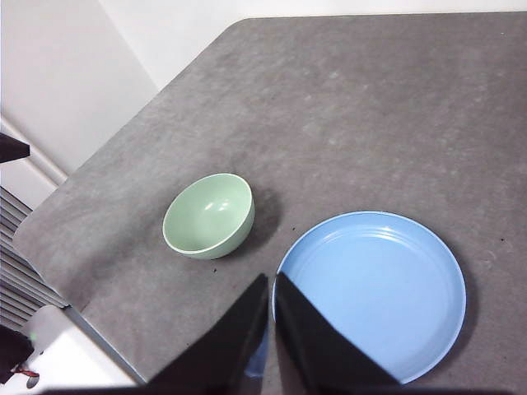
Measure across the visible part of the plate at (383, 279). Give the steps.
True size ~ 19.0 cm
Opposite edges: (325, 221), (450, 347)
Size in pixels = sqrt((450 - 325)**2 + (347 - 221)**2) = 177 px
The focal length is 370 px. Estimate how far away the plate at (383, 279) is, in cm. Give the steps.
Distance from the camera = focal length * true size / size in pixels = 370 * 19.0 / 177 = 39.7 cm
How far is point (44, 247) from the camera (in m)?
0.670
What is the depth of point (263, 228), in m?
0.525
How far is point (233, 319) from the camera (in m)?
0.090
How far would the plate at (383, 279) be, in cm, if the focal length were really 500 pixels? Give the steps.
Distance from the camera = focal length * true size / size in pixels = 500 * 19.0 / 177 = 53.7 cm
